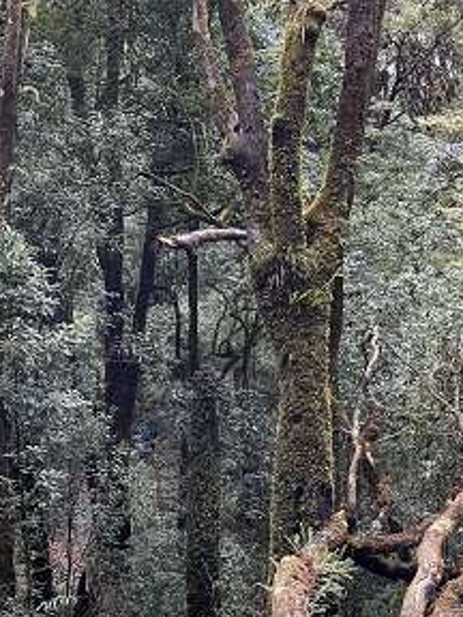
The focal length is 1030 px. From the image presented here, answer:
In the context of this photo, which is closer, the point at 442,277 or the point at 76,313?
the point at 442,277

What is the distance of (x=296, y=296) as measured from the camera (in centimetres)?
794

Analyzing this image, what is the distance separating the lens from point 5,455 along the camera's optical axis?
882 centimetres

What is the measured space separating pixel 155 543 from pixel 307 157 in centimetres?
488

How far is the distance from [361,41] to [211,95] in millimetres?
1426

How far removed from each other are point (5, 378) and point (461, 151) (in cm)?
774

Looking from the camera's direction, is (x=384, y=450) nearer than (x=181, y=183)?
Yes

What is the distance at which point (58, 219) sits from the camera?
38.8 feet

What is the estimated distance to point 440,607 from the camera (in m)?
5.94

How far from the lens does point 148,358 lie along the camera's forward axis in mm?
13341

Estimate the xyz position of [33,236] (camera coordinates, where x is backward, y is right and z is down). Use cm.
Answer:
(-1199, -231, -83)

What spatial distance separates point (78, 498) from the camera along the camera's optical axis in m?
10.5

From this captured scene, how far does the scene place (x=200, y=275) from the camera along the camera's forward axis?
1472cm

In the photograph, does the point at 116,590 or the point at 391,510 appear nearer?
the point at 391,510

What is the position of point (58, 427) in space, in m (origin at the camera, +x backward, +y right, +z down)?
(-9.26, -1.57, 1.08)

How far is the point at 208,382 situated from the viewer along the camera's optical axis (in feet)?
41.5

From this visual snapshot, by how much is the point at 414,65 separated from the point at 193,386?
6239mm

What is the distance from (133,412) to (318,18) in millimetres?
7498

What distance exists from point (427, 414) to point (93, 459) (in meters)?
3.51

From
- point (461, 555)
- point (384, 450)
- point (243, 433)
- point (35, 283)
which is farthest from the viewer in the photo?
point (243, 433)

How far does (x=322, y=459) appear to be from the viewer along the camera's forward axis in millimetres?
7776

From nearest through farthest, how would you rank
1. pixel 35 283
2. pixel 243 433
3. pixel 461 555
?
1. pixel 461 555
2. pixel 35 283
3. pixel 243 433

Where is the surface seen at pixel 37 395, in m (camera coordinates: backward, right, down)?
(-8.72, -1.66, 0.74)
